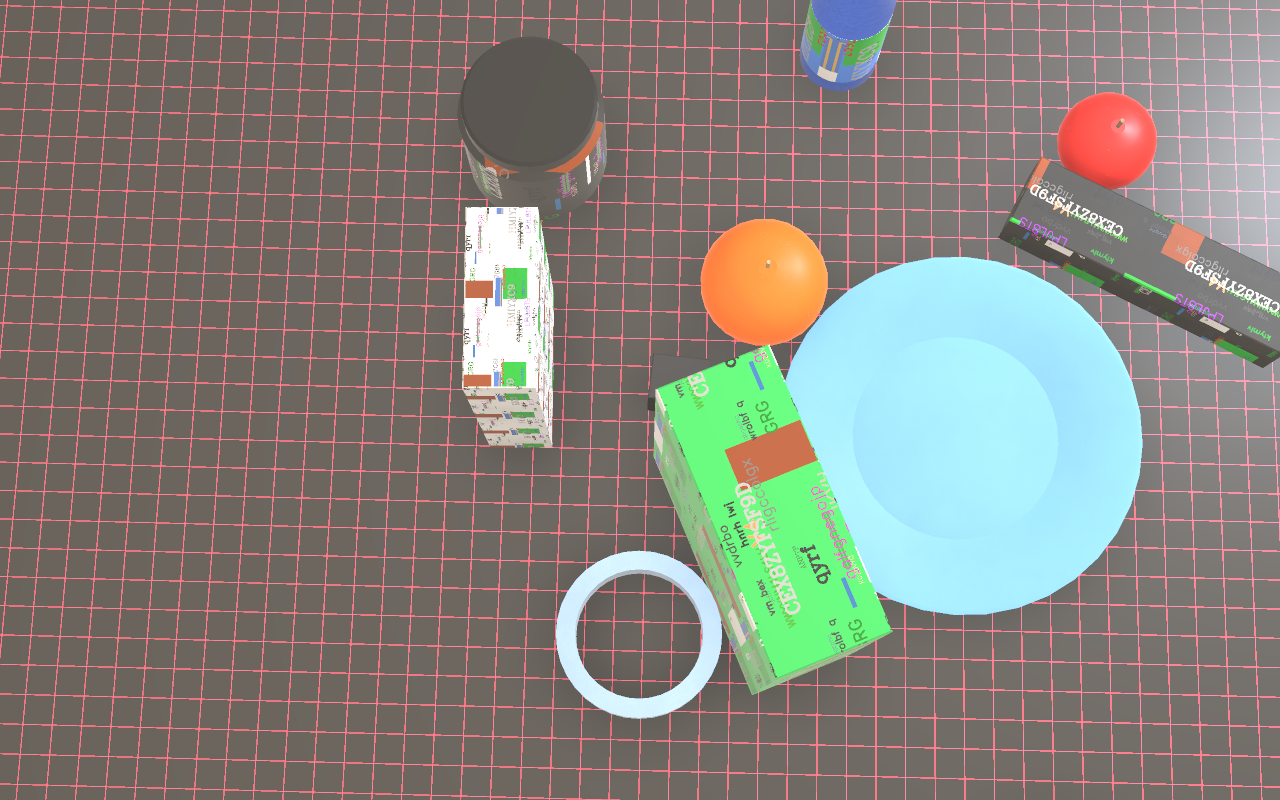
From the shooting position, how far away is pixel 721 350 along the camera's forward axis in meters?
1.13

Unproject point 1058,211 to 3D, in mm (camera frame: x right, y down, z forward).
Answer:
(256, -115, 1111)

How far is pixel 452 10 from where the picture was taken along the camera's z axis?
1.18 m

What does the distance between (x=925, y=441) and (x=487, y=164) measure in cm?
31.6

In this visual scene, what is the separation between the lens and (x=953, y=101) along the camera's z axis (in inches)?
45.90

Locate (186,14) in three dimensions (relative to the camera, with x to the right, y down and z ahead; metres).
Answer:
(-0.294, -0.250, 1.178)

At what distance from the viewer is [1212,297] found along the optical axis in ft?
3.61

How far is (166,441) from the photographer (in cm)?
112.3

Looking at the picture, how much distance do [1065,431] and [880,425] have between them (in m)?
0.11

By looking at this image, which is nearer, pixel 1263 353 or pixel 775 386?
pixel 775 386

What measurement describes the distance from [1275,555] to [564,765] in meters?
0.45

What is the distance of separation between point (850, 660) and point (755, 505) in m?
0.23

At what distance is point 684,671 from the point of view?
1095 millimetres

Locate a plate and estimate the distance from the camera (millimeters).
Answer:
(969, 432), 1119 millimeters

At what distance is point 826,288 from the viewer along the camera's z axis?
1.10 meters

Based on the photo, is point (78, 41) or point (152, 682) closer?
point (152, 682)

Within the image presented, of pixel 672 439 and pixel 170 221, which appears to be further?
pixel 170 221

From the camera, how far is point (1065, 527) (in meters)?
1.10
